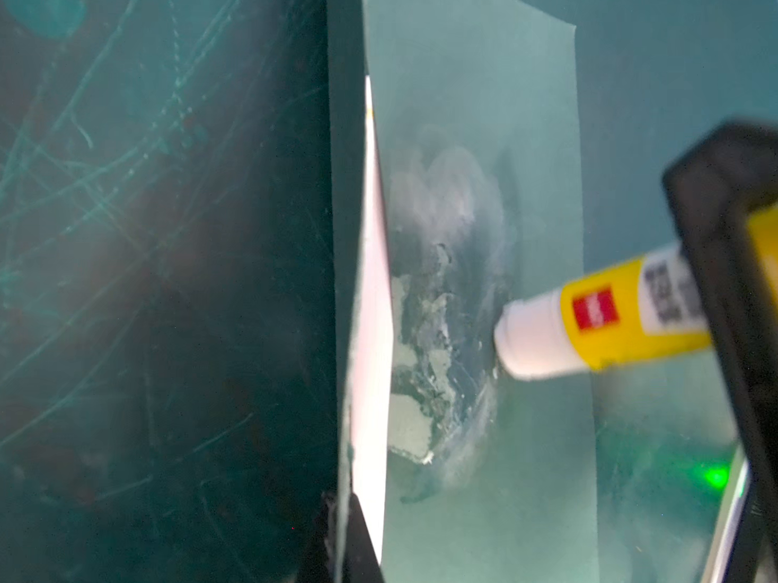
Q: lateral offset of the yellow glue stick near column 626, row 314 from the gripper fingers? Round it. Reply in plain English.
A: The lateral shift required before the jaws line up with the yellow glue stick near column 626, row 314 is 7 centimeters to the right.
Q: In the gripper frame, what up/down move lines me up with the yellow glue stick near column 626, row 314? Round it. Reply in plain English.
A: The TCP, moving up or down in the gripper's frame to center on the yellow glue stick near column 626, row 314, needs to go 4 centimeters up.
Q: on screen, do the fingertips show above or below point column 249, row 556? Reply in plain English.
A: The fingertips appear above point column 249, row 556 in the picture.
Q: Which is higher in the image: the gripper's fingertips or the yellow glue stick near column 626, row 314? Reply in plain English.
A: The yellow glue stick near column 626, row 314 is higher in the image.
